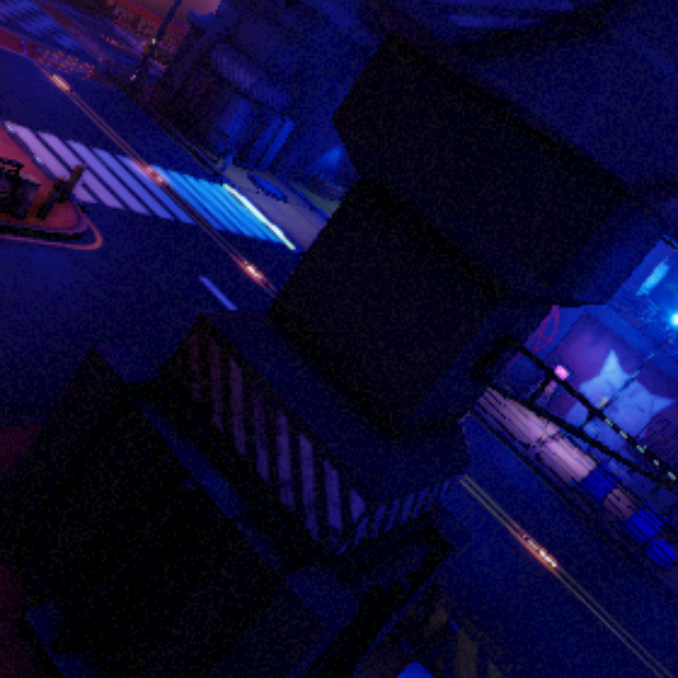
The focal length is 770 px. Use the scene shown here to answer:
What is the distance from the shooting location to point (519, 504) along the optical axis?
2136cm

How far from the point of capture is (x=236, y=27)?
3431 cm

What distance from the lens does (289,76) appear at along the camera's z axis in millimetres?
35330

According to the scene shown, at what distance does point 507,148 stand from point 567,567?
15337 millimetres

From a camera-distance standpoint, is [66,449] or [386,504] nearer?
[386,504]

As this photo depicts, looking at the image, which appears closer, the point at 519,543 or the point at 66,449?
the point at 66,449

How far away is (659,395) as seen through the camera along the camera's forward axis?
28810 millimetres

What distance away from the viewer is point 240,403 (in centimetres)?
856

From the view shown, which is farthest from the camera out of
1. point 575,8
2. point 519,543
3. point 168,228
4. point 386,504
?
point 168,228

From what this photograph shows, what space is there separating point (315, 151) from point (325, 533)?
1259 inches

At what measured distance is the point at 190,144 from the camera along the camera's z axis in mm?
31695

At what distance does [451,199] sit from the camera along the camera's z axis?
24.2 feet

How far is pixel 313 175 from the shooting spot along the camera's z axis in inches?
1514

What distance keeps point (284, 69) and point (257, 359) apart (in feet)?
90.8

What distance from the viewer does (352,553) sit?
28.1 feet

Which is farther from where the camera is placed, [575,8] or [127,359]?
[127,359]

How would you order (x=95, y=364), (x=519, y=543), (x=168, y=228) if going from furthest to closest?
1. (x=168, y=228)
2. (x=519, y=543)
3. (x=95, y=364)

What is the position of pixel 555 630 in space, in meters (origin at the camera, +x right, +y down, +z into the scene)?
(4.55, 6.07, 16.67)

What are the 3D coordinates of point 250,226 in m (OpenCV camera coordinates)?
(-3.19, -4.16, 27.82)

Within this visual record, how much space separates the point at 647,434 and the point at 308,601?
2461cm

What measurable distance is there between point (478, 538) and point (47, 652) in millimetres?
11524

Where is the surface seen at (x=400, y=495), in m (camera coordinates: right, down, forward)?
(0.65, 1.62, 8.31)

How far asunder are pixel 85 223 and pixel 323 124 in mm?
20485
